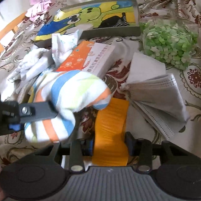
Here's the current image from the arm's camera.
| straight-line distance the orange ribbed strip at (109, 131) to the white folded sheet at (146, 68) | 125 mm |
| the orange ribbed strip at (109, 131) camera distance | 121 mm |
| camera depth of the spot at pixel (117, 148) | 107 mm |
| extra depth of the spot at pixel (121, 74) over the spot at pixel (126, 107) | 50 mm |
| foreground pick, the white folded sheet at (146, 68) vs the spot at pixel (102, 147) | The spot at pixel (102, 147) |
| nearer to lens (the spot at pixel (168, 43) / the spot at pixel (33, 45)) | The spot at pixel (168, 43) |
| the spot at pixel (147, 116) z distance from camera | 148 mm |
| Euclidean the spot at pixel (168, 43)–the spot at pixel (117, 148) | 190 mm |
